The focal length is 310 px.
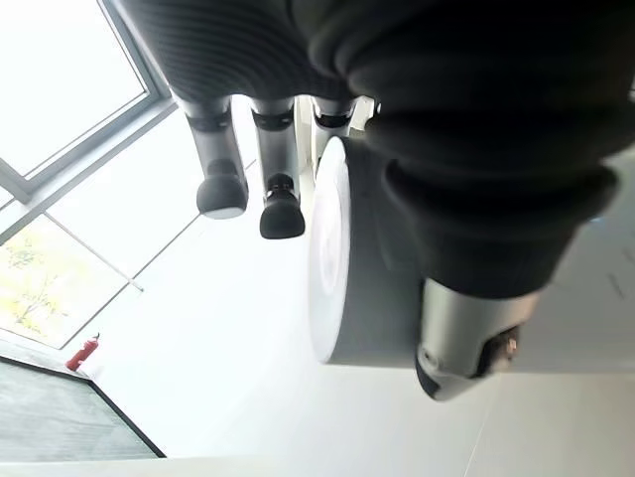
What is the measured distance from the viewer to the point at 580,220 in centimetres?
5.1

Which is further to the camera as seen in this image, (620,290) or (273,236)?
(273,236)

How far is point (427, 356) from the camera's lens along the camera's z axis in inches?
3.17

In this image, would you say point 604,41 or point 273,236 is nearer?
point 604,41

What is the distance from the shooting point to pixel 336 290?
0.090 meters

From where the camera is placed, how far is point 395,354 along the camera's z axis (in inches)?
3.53

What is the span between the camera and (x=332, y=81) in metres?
0.082

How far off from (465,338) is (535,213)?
34mm

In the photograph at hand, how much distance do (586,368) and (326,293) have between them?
0.090 meters

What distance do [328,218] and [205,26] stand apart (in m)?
0.055

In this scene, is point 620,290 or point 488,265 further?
point 620,290

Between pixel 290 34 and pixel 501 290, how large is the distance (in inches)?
2.66

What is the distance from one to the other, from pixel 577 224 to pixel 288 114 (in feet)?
0.356

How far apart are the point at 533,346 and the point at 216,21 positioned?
117 mm

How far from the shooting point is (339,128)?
12.3 cm

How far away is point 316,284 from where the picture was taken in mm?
114

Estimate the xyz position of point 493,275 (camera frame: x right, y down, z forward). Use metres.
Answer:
(0.033, 0.004, 0.059)

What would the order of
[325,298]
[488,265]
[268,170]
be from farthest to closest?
[268,170] > [325,298] > [488,265]

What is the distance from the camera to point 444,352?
0.076 meters

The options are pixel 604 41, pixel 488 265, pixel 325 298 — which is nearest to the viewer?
pixel 604 41

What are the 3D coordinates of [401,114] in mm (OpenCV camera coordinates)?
(14, -25, 55)

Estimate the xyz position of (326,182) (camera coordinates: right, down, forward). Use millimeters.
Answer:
(2, -24, 101)

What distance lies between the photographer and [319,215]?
0.355 ft
